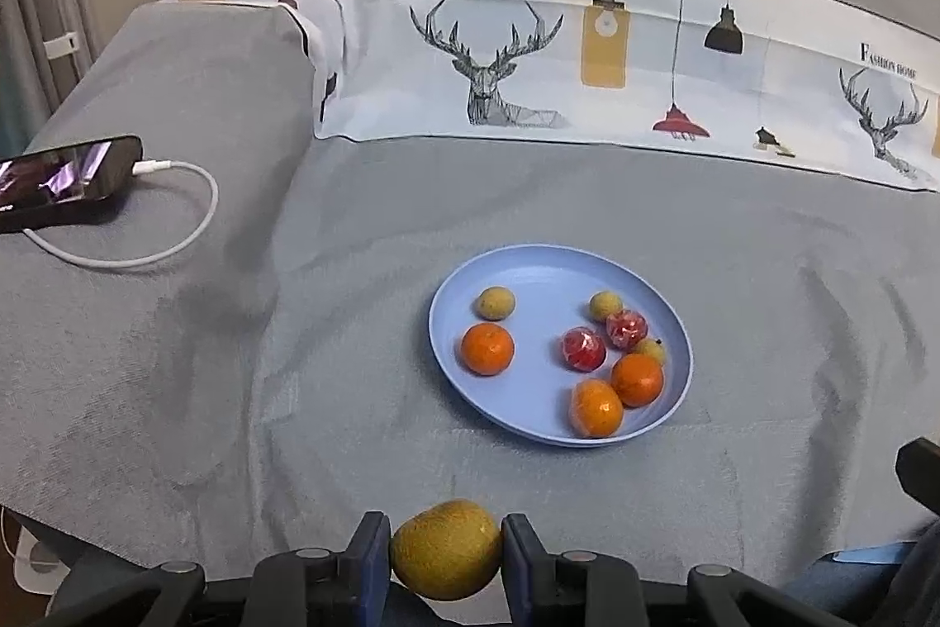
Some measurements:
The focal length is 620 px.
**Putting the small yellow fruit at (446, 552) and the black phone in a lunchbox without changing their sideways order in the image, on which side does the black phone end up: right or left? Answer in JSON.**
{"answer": "left"}

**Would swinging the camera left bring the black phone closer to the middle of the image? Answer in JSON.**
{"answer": "yes"}

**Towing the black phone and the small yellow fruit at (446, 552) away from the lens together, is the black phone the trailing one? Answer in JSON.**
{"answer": "no"}

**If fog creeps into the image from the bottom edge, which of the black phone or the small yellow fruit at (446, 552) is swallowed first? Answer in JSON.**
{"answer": "the small yellow fruit"}

